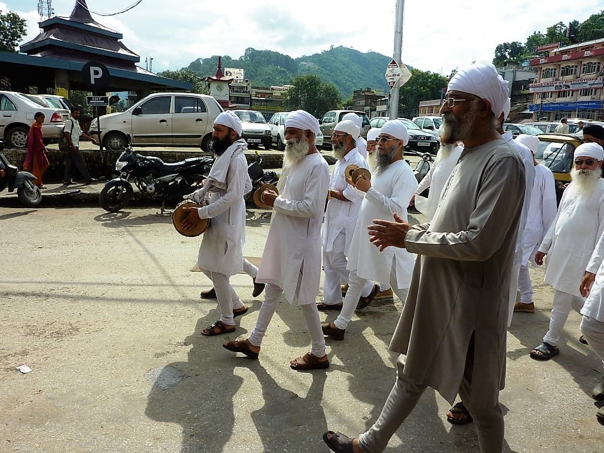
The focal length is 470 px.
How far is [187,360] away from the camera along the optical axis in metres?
3.65

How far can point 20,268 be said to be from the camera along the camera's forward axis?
5625 millimetres

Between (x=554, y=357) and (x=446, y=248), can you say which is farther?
(x=554, y=357)

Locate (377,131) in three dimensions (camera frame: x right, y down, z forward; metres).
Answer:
(0.88, -1.11, 5.48)

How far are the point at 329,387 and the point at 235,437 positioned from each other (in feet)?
2.81

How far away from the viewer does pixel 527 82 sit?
67.6 metres

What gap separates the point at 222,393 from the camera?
319 cm

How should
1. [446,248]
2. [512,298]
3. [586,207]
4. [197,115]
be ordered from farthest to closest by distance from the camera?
[197,115]
[586,207]
[512,298]
[446,248]

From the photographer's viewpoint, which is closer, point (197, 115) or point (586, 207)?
point (586, 207)

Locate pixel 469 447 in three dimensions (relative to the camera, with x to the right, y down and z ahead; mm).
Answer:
(979, 1296, 2742)

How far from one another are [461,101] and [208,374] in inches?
99.5

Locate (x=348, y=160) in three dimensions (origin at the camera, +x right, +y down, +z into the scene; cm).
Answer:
(49, -69, 490)

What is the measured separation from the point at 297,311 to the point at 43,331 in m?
2.30

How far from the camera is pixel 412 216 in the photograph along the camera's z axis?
32.4ft

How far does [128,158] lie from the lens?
9.40m

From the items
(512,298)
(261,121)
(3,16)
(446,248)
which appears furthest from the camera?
(3,16)

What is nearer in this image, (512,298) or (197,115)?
(512,298)

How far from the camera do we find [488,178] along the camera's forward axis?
2002 millimetres

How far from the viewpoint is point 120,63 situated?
83.1 ft

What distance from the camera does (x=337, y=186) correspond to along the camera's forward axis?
498cm

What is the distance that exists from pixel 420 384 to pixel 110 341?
2708 millimetres

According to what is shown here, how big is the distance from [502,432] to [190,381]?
2065mm

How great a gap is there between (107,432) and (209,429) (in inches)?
22.8
